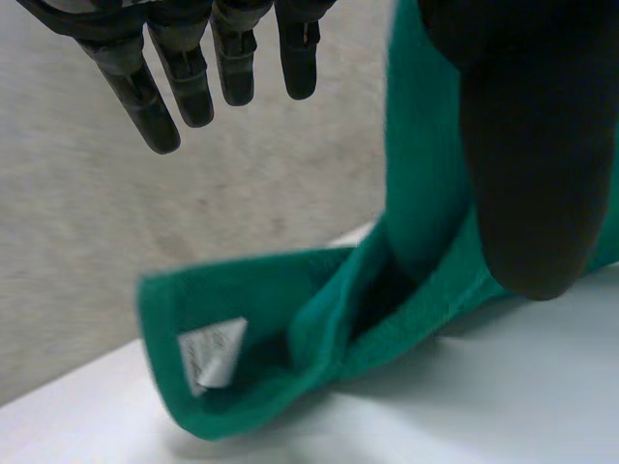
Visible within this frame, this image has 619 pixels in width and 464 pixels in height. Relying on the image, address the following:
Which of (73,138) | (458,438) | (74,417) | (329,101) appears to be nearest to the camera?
(458,438)

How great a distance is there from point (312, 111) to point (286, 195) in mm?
175

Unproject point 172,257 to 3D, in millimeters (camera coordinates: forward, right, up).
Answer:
(573, -208, -34)

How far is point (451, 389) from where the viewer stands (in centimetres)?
28.9

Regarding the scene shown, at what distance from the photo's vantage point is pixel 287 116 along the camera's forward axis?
2.263ft

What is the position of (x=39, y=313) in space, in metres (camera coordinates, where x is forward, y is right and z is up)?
(0.480, -0.346, -0.100)

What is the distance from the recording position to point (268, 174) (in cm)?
66.6

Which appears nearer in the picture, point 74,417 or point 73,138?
point 74,417

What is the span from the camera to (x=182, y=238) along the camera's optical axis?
1.910 feet

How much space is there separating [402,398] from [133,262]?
0.421 metres

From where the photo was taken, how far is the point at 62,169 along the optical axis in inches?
19.62

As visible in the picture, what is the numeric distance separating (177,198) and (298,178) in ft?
0.732

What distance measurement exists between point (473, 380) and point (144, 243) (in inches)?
18.20

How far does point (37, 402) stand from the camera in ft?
1.437

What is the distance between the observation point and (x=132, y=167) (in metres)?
0.545

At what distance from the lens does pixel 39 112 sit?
0.485 metres

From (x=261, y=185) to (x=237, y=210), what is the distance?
0.210ft

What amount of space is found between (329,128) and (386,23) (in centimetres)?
30.2

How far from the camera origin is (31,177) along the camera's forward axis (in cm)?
47.9

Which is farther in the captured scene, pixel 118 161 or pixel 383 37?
pixel 383 37

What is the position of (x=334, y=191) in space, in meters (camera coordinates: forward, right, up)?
(0.745, 0.046, 0.085)

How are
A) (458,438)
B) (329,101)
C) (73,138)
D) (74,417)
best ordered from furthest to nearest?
1. (329,101)
2. (73,138)
3. (74,417)
4. (458,438)

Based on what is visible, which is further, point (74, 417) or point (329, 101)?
point (329, 101)
